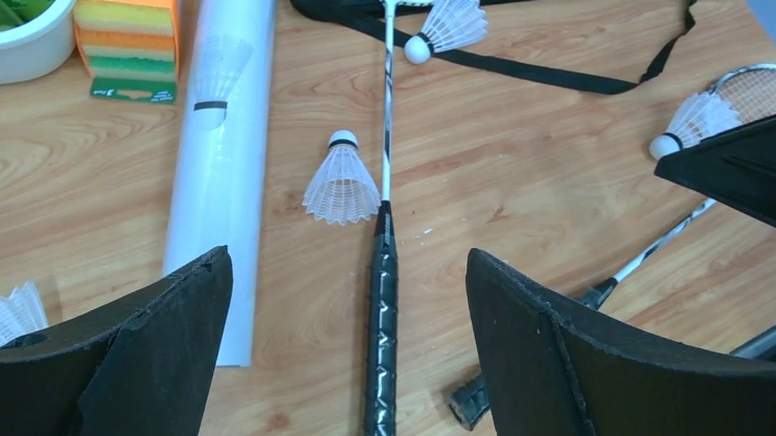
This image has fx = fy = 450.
If the racket handle at (379, 422) were turned to face away from the long white tube at (214, 219), which way would it face in the image, right or left?
1) left
2) right
=> 2)
Sweeping your eyes left to right across the picture, which one do you see second, the long white tube at (214, 219) or the feathery white shuttlecock at (342, 198)?
1) the long white tube
2) the feathery white shuttlecock
=> 2)
With y measured downward from the top of the image, whose center has the lower y number, the long white tube at (214, 219) or the racket handle at (379, 422)?
1) the long white tube
2) the racket handle
=> 1)
